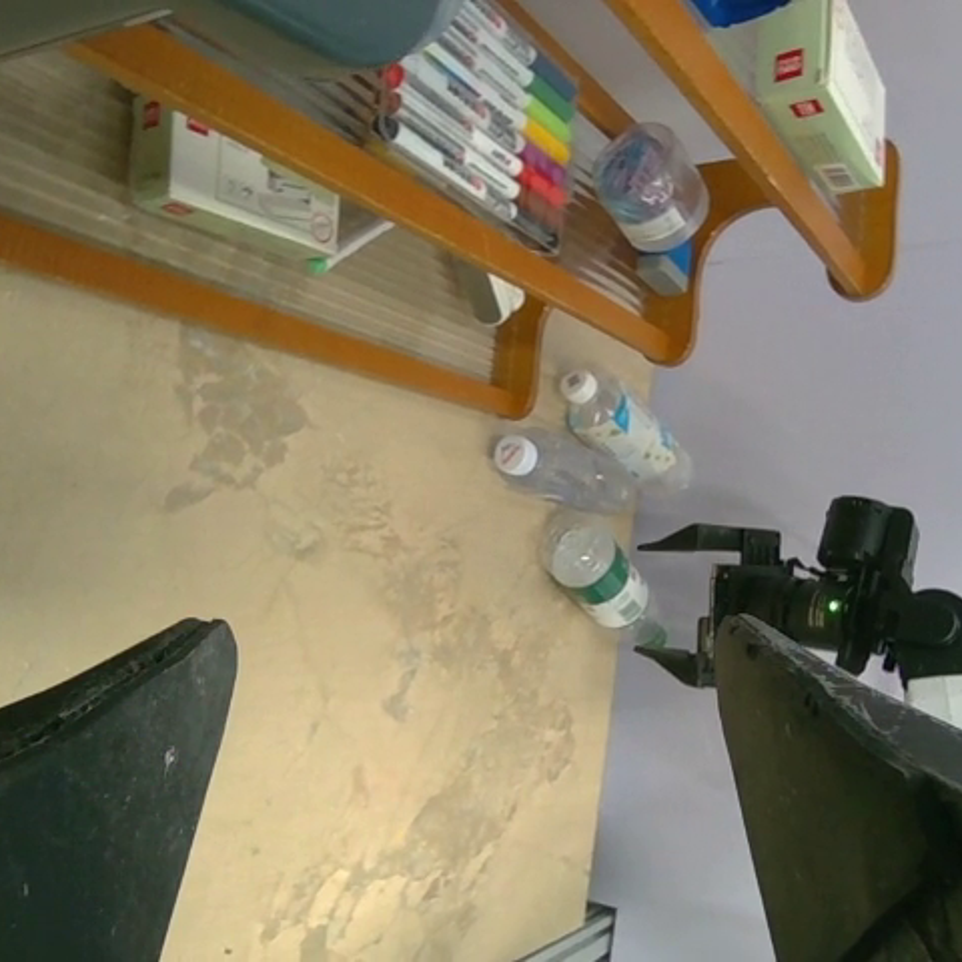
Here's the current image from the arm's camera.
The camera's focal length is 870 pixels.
Width across the bottle located at (548,465), please.
A) 2.2 inches B) 1.1 inches
Answer: A)
Guess how far the white cap located at (576,385) is from the lens.
A) 132.6 inches B) 30.8 inches C) 81.6 inches D) 50.2 inches
Answer: B)
